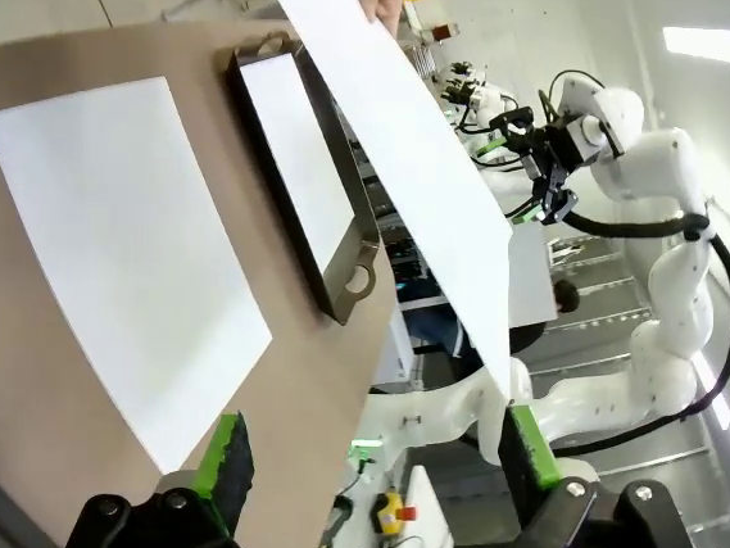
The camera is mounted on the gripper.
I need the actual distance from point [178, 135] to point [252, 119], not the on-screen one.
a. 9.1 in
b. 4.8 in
b
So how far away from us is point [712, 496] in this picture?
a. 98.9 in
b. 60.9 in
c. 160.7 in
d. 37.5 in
a
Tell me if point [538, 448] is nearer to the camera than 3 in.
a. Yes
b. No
b
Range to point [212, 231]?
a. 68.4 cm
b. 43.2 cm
b
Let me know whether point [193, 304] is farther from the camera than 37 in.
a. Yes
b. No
b
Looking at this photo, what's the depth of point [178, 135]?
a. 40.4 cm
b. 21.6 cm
a
